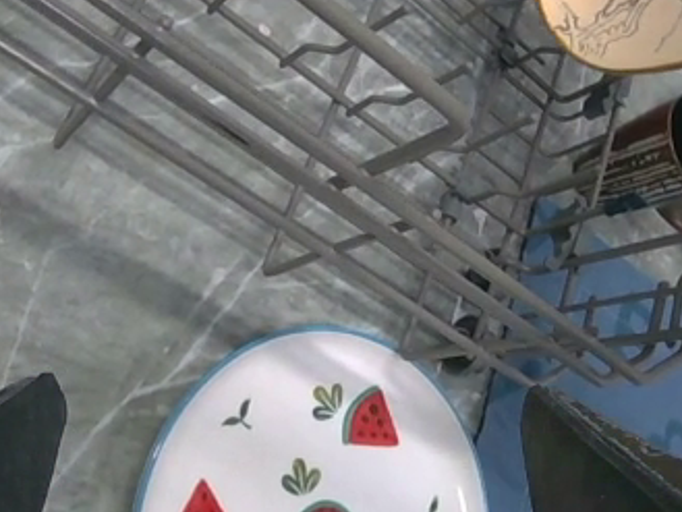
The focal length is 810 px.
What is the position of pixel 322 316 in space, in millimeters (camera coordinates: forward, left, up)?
(437, 10, -33)

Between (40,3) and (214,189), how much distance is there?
0.593ft

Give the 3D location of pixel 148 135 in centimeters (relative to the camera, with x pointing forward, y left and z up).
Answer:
(39.2, 9.3, 5.7)

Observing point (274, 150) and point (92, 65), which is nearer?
point (274, 150)

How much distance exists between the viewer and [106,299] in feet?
1.220

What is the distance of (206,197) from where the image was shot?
16.23 inches

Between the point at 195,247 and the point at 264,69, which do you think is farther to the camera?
the point at 264,69

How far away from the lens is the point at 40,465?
13.8cm

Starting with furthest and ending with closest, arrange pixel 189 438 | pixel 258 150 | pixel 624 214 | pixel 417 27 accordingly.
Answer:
1. pixel 624 214
2. pixel 417 27
3. pixel 189 438
4. pixel 258 150

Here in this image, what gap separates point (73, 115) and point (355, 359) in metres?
0.187

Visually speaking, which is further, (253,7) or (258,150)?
(253,7)

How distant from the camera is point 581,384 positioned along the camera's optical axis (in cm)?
53.5

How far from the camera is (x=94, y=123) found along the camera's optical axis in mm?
387

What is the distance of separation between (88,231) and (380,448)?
18.8 cm

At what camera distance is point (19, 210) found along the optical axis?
35.8 centimetres

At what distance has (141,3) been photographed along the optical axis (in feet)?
1.233

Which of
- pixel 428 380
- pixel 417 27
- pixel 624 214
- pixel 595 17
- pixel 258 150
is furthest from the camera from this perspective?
pixel 624 214

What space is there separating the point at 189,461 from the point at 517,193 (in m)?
0.281

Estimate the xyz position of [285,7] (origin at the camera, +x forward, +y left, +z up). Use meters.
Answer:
(0.467, 0.032, 0.140)

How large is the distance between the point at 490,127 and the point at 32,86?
0.294 metres

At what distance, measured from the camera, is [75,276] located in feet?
1.201

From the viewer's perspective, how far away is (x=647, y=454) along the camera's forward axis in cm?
10.7

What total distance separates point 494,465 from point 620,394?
0.130 m
